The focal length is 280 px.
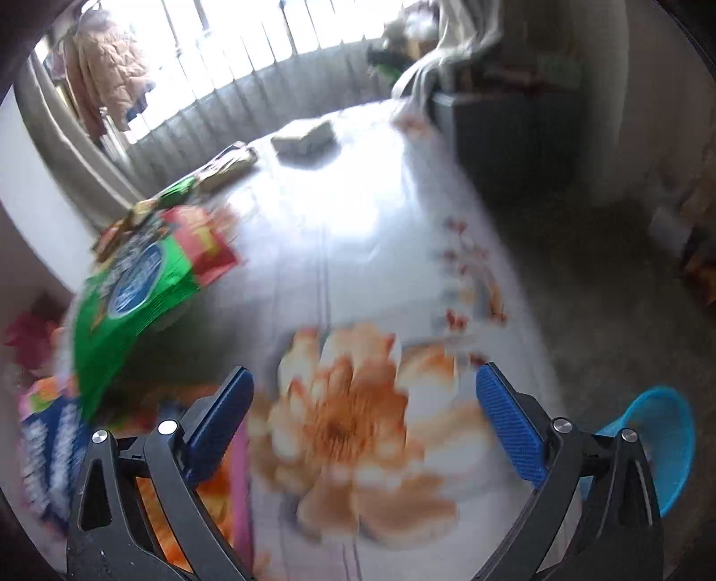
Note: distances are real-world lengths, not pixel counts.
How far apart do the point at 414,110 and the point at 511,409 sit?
387 mm

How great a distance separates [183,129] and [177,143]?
0.13 m

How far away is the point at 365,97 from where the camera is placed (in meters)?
1.58

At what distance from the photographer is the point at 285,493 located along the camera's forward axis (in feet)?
0.31

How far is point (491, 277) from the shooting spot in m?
0.14

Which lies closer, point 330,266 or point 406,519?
point 406,519

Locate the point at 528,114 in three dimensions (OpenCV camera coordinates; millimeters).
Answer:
(457, -506, 547)

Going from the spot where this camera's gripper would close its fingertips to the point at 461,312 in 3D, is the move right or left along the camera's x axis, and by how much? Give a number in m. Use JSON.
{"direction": "right", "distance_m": 0.046}

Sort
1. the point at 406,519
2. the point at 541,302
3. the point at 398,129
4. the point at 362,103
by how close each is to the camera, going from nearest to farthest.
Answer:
the point at 406,519
the point at 398,129
the point at 541,302
the point at 362,103

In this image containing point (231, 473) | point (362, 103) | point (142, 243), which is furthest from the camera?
point (362, 103)

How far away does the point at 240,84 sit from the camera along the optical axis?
129.6 cm

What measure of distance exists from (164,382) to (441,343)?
17.6 centimetres

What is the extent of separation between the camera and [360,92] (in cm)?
154.0

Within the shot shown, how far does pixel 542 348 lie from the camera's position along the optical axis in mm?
112

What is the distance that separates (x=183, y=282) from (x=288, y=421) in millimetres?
91

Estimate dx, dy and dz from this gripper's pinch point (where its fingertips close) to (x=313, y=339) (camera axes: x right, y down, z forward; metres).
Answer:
(-0.028, -0.013, 0.010)

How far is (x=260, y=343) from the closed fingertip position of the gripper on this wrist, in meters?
0.06

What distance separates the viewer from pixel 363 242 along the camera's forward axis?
173mm

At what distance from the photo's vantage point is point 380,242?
0.556ft

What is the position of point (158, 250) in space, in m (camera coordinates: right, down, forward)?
(-0.127, -0.027, 0.132)

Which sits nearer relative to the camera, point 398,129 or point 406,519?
point 406,519

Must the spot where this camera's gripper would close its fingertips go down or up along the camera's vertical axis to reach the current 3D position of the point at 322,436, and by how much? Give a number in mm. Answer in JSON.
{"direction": "down", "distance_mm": 26}

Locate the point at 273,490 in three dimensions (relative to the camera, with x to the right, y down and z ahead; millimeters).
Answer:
(-42, 89, 96)

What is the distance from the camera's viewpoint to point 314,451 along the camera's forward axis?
0.10 m

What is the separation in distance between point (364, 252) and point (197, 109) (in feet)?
6.84

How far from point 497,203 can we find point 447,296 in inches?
32.97

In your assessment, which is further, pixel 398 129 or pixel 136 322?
pixel 398 129
